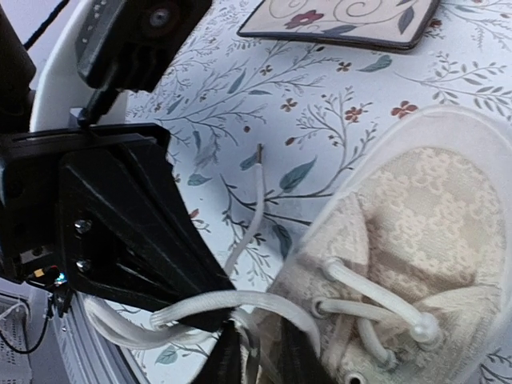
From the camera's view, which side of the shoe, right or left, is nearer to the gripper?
left
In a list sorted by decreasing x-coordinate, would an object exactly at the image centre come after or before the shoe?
after
